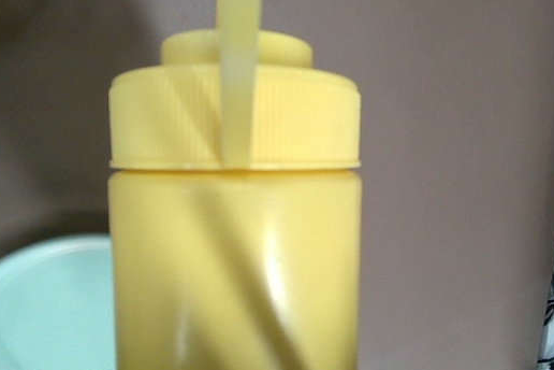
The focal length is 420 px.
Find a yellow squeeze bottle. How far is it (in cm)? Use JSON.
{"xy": [234, 188], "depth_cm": 7.2}
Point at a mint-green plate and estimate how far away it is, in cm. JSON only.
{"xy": [33, 315], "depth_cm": 30.7}
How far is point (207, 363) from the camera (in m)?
0.077
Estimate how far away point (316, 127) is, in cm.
7.8
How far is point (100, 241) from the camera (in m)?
0.283
